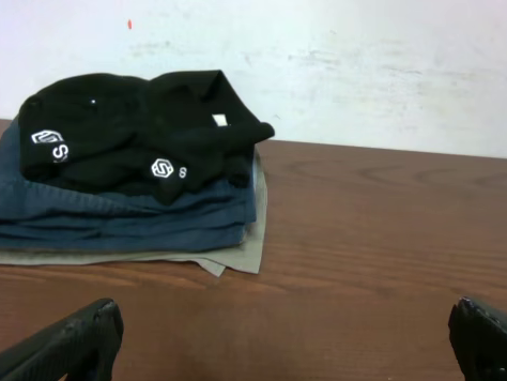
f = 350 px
lateral delta fingertips to the blue garment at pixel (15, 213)
8.8 inches left.
How far ahead of the fingertips is the blue garment, measured along the gripper's pointing direction?
Approx. 6.9 inches.
